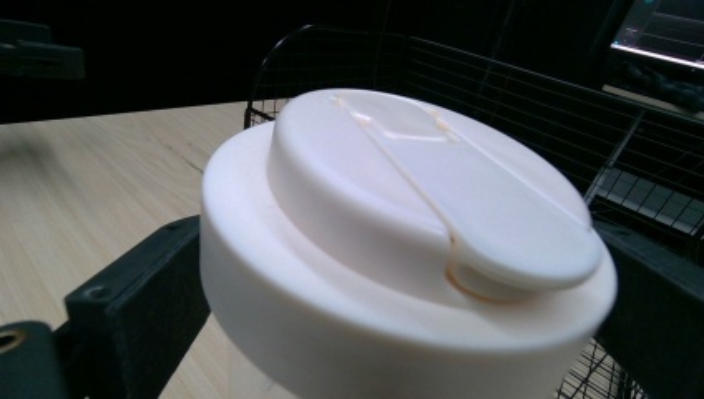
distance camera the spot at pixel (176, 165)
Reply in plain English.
The distance between the lens and the spot at pixel (176, 165) is 389mm.
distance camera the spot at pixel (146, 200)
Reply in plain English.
The distance between the lens and the spot at pixel (146, 200) is 326mm.
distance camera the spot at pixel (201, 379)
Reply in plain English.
The distance between the lens and the spot at pixel (201, 379) is 201mm.
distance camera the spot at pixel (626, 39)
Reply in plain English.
The distance between the lens and the spot at pixel (626, 39) is 1477mm.
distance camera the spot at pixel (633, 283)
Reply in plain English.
The distance between the lens and the spot at pixel (633, 283) is 71mm.
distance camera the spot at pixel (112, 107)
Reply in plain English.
The distance between the lens and the spot at pixel (112, 107) is 1039mm.
